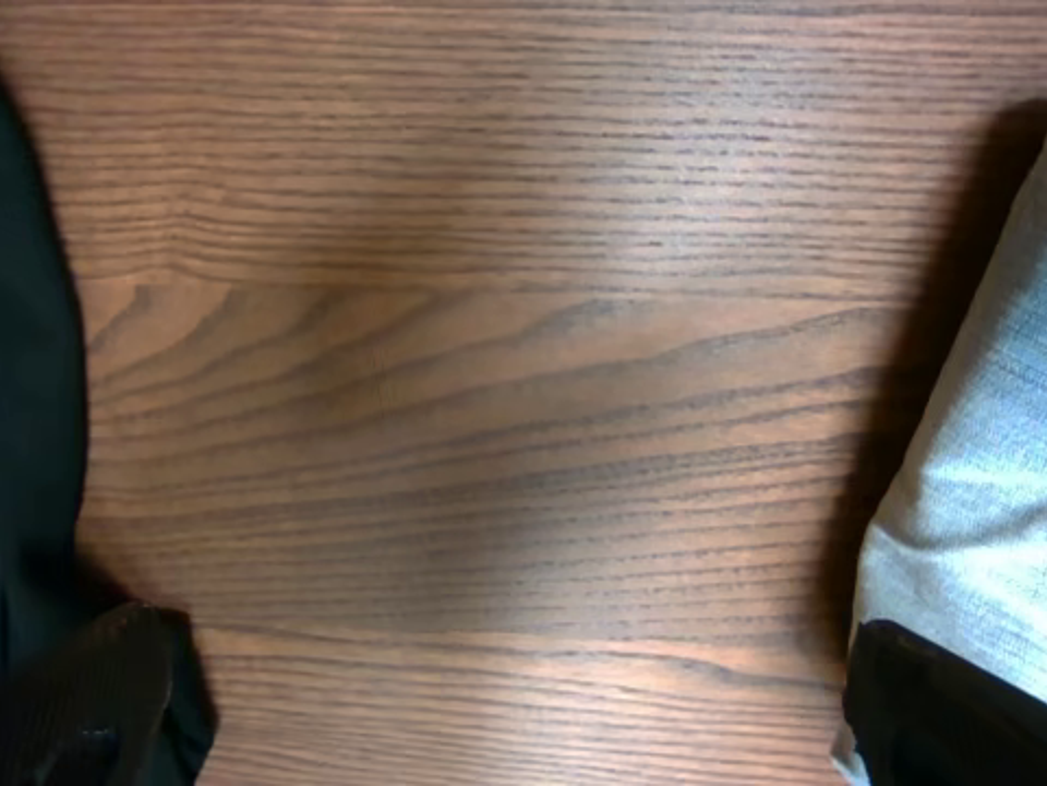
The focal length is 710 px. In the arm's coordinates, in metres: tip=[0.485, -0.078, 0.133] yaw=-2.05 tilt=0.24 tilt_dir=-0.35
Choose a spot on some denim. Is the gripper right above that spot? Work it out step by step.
Denim: at (1037, 553)
Where the gripper would land: (524, 404)
Error right in the picture ≈ 0.133 m
Error up in the picture ≈ -0.023 m
Picture right, in the arm's axes = (cos(yaw), sin(yaw)) = (cos(-2.05), sin(-2.05)) = (-0.461, -0.887)
Picture up, in the arm's axes = (-sin(yaw), cos(yaw)) = (0.887, -0.461)
Move = error right × picture right + error up × picture up = 0.133 × (-0.461, -0.887) + (-0.023) × (0.887, -0.461) = (-0.082, -0.107) m
Target = tip + move = (0.485, -0.078) + (-0.082, -0.107) = (0.403, -0.185) m
Length of the move = √((-0.082)² + (-0.107)²) = 0.135 m
Lined up (within 0.02 m)? 0.135 ≥ 0.02, so no
